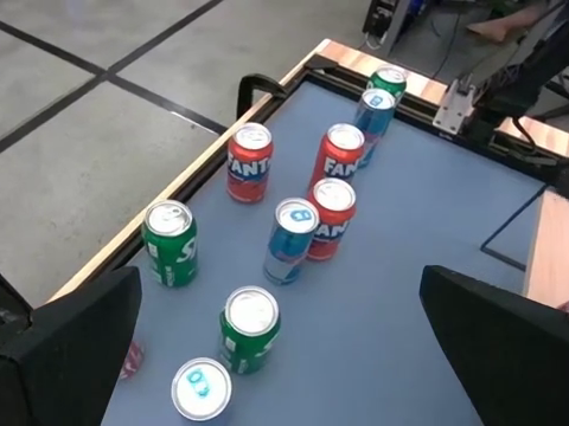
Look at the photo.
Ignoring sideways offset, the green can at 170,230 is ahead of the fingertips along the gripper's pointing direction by 0.324 m.
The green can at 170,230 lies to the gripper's left.
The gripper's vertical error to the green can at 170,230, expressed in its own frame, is 0.115 m down.
